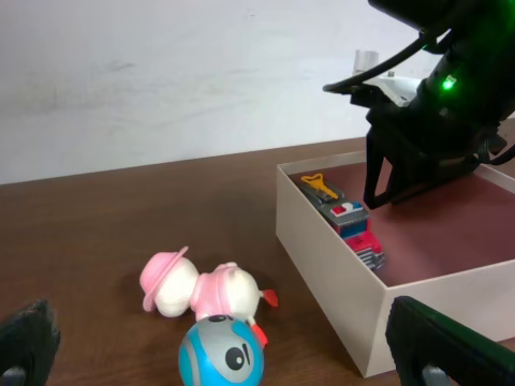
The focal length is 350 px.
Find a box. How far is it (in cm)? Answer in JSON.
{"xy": [499, 271], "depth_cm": 23.6}
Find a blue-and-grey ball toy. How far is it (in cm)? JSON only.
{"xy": [220, 349], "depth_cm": 22.0}
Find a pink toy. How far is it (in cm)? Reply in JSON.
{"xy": [220, 293], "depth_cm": 28.4}
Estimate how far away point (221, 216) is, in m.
0.46
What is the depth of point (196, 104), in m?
0.59
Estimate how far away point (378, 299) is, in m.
0.22
